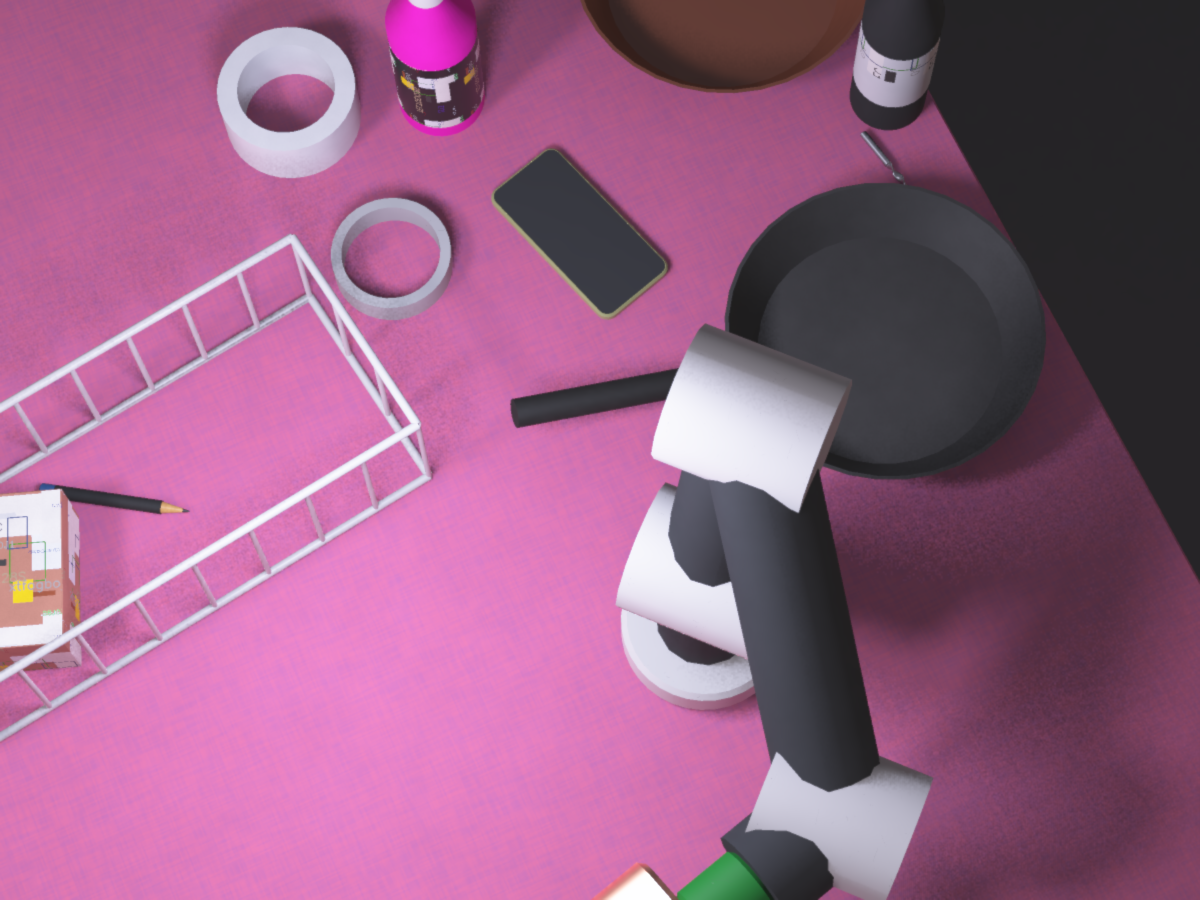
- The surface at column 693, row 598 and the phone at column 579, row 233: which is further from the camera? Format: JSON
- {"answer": "phone at column 579, row 233"}
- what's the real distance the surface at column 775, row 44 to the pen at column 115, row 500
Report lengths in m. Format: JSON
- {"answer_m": 0.63}
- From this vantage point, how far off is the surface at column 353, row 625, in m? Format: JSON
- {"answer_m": 1.91}
